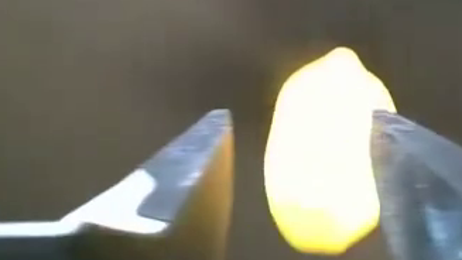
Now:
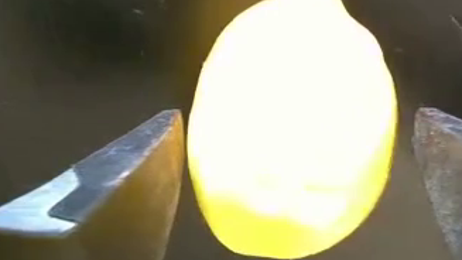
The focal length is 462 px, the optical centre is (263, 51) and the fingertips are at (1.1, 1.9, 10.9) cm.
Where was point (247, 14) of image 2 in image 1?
[298, 74]
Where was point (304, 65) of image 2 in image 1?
[336, 102]
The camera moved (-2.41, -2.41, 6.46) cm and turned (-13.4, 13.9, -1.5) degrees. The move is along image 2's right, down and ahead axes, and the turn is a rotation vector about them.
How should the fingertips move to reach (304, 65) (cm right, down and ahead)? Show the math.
Match in image 1: (336, 102)
Lens distortion: small
Corrected for the turn = (336, 102) rotated by (13.4, -13.9, 1.5) degrees = (223, -7)
Shift in x = 223 - 304 = -81 px
Pixels from centre = 223 - 263 = -40 px
Depth = (focal length · move right - pixels from centre · move ahead) / shift = (462 · (-2.41) - (-40) · 6.46) / (-81) = (-1113.42 - (-258.4)) / (-81) = -855.02 / (-81) = 10.6 cm
Right of the camera = (x - centre x) · depth / focal length = (304 - 263) · 10.6 / 462 = 0.9 cm
Down from the camera = (y - centre y) · depth / focal length = (65 - 51) · 10.6 / 462 = 0.3 cm
Offset = (right, down, depth) - fingertips = (0.9, 0.3, 10.6) - (1.1, 1.9, 10.9) = (-0.2, -1.6, -0.3) cm
Would the fingertips close on that exact spot? maybe
